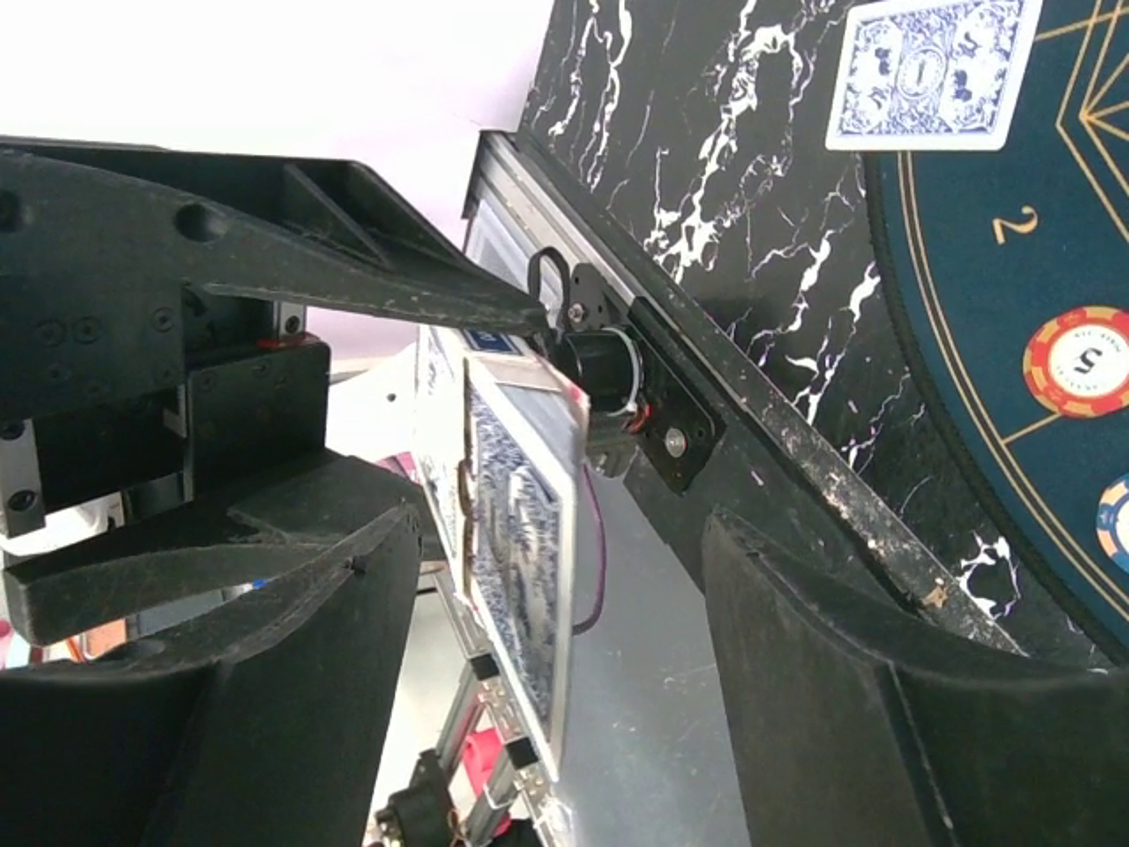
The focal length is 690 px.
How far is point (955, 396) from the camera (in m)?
0.310
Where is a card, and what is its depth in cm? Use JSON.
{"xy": [930, 69], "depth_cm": 30.1}
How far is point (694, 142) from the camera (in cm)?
43.8
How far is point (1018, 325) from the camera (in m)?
0.283
